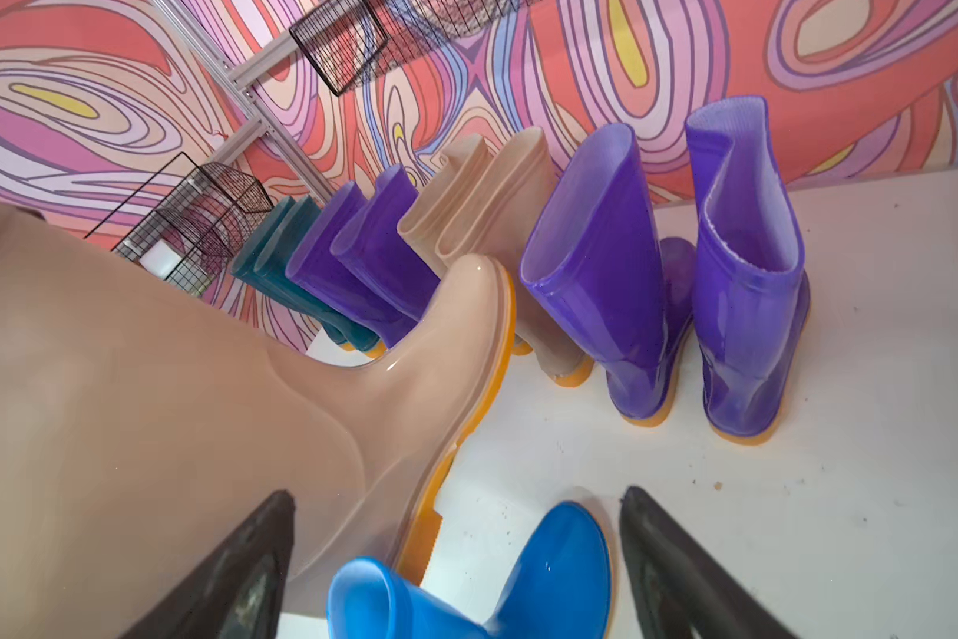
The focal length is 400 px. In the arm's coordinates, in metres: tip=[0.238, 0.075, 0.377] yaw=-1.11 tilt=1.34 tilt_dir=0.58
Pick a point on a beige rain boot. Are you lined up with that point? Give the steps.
Beige rain boot: at (492, 224)
Going straight down, the gripper lands: below the picture
Gap right in the picture ≈ -0.024 m
Gap up in the picture ≈ 0.279 m
Picture right, in the arm's axes = (cos(yaw), sin(yaw)) = (cos(-1.11), sin(-1.11)) = (0.445, -0.896)
Picture up, in the arm's axes = (-sin(yaw), cos(yaw)) = (0.896, 0.445)
Move = gap right · picture right + gap up · picture up = -0.024 · (0.445, -0.896) + 0.279 · (0.896, 0.445) = (0.239, 0.146) m
New position = tip + move = (0.238, 0.075) + (0.239, 0.146) = (0.477, 0.221) m
Length of the move = √(0.239² + 0.146²) = 0.280 m
Lined up (within 0.02 m)? 0.280 ≥ 0.02, so no
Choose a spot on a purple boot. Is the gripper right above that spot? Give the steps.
Purple boot: at (378, 257)
Going straight down, the gripper lands: below the picture
Gap right in the picture ≈ -0.187 m
Gap up in the picture ≈ 0.356 m
Picture right, in the arm's axes = (cos(yaw), sin(yaw)) = (cos(-1.11), sin(-1.11)) = (0.445, -0.896)
Picture up, in the arm's axes = (-sin(yaw), cos(yaw)) = (0.896, 0.445)
Move = gap right · picture right + gap up · picture up = -0.187 · (0.445, -0.896) + 0.356 · (0.896, 0.445) = (0.236, 0.326) m
New position = tip + move = (0.238, 0.075) + (0.236, 0.326) = (0.474, 0.401) m
Length of the move = √(0.236² + 0.326²) = 0.402 m
Lined up (within 0.02 m)? 0.402 ≥ 0.02, so no
